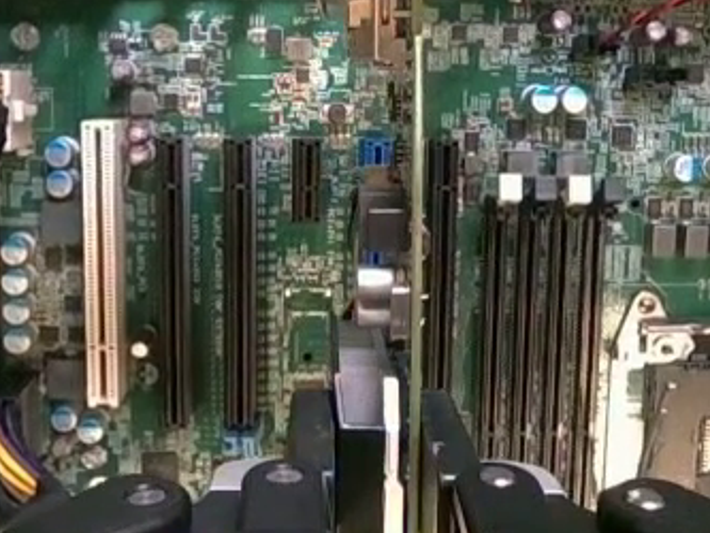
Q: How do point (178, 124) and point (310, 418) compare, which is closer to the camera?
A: Looks like point (310, 418).
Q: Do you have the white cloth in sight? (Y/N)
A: N
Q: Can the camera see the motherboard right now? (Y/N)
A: Y
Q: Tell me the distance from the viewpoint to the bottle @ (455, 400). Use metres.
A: This photo doesn't show any bottle.
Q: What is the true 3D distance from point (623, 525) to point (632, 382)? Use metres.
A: approx 0.180 meters
